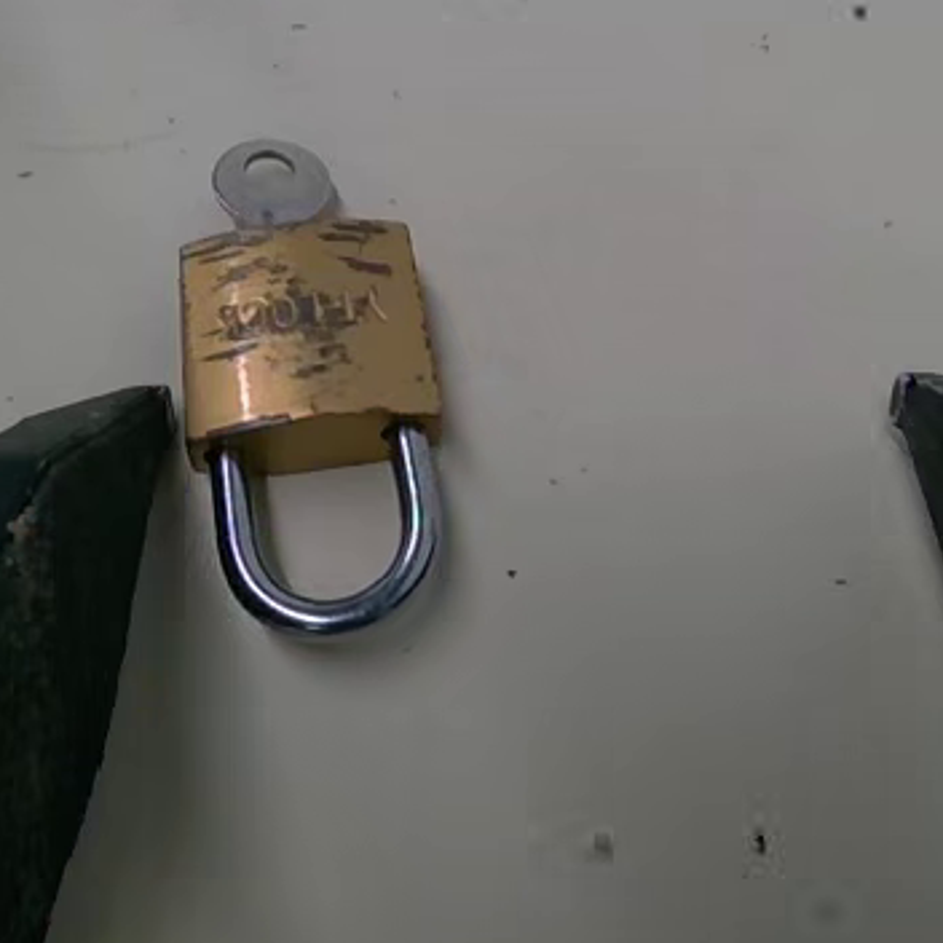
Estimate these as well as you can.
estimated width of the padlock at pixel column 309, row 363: 2.3 cm
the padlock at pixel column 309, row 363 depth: 9.7 cm
